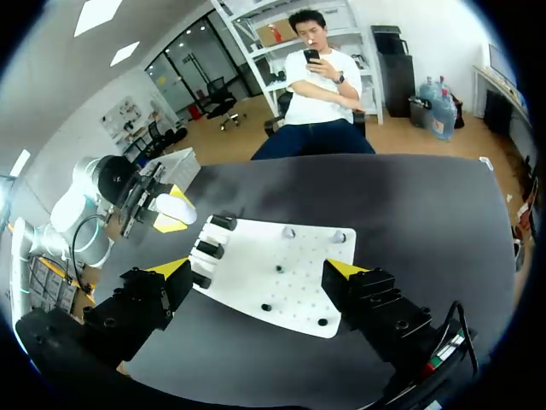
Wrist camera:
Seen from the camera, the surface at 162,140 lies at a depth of 3168 mm.
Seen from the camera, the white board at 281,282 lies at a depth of 241 mm.
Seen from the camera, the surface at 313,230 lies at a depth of 276 mm.
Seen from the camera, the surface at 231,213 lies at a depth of 385 mm.
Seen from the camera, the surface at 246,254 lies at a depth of 296 mm.
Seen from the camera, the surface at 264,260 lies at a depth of 277 mm.
